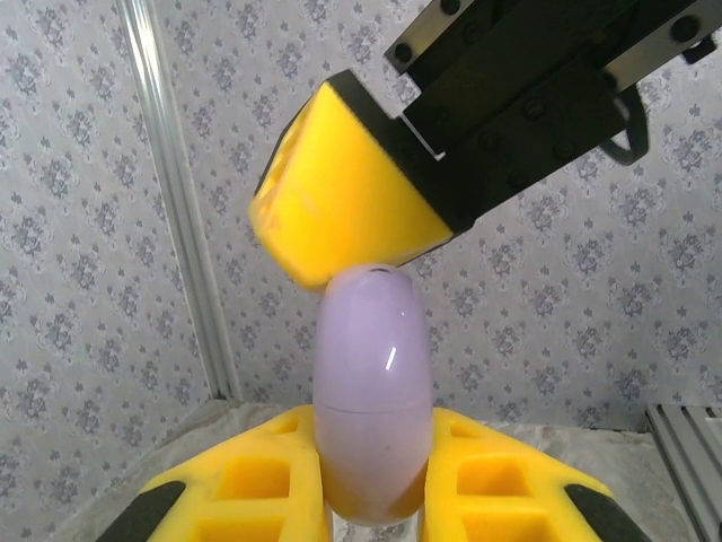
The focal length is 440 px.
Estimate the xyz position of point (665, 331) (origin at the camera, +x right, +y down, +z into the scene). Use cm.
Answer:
(41.5, 8.3, 60.9)

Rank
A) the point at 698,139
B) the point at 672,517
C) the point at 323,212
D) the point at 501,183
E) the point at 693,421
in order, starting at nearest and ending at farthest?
the point at 323,212
the point at 501,183
the point at 672,517
the point at 698,139
the point at 693,421

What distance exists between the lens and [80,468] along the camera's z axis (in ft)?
1.97

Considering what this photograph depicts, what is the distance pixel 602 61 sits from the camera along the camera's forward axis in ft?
0.40

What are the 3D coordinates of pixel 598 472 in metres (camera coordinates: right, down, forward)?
(0.280, 0.242, 0.529)

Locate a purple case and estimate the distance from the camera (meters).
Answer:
(373, 395), 0.065 meters

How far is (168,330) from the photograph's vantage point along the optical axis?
764mm

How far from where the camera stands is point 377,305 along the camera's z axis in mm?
72

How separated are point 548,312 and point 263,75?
1.848 ft

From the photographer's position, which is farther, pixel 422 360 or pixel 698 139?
pixel 698 139

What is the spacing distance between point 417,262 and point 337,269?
60.1 centimetres

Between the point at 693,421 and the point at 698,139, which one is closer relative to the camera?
the point at 698,139

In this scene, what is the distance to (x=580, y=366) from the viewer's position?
0.66 m

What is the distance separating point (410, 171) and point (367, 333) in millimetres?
76

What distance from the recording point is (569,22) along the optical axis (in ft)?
0.37

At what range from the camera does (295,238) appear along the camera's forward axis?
9.3 centimetres

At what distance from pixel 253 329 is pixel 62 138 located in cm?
42.3

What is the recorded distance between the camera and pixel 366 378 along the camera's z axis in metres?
0.07
